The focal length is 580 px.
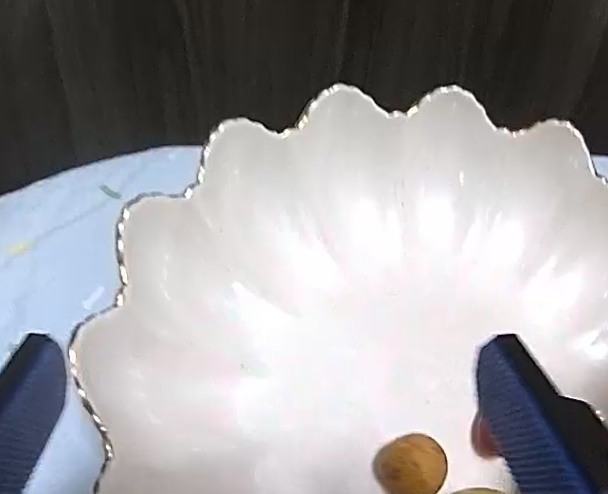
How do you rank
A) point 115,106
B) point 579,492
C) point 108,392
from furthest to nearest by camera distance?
1. point 115,106
2. point 108,392
3. point 579,492

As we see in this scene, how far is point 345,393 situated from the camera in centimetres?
25.5

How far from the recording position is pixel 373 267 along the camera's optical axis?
0.962ft

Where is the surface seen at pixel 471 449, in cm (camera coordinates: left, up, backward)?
(-7.4, -9.1, -24.0)

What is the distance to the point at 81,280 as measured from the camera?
0.910ft

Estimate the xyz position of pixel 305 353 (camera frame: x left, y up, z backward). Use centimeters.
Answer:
(-0.1, -4.9, -26.5)

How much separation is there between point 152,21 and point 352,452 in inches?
13.59

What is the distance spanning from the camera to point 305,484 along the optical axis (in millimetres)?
224

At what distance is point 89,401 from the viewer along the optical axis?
0.177 metres

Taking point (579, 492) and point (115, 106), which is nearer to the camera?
point (579, 492)

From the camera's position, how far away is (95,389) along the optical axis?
181 millimetres

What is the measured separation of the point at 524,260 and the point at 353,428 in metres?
0.129

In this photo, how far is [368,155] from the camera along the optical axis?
0.945 feet

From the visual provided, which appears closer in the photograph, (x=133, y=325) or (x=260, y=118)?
(x=133, y=325)

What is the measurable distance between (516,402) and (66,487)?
7.54 inches

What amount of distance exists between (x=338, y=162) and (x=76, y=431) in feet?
0.576

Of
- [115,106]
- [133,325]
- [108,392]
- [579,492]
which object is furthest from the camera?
[115,106]

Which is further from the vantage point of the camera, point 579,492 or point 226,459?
point 226,459

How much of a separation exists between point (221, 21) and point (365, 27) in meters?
0.189

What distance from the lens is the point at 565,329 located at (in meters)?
0.278

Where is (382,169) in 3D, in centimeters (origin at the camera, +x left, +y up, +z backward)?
(-4.0, 3.9, -29.1)

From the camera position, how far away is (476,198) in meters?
0.298

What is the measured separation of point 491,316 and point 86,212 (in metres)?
0.222
